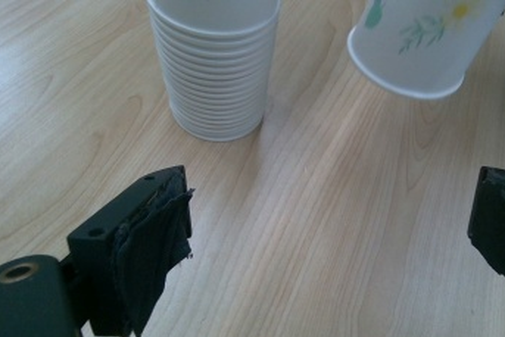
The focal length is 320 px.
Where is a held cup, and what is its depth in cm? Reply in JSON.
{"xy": [418, 44], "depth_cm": 15.6}
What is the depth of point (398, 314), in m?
0.20
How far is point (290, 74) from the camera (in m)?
0.29
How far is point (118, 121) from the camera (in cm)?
23.4
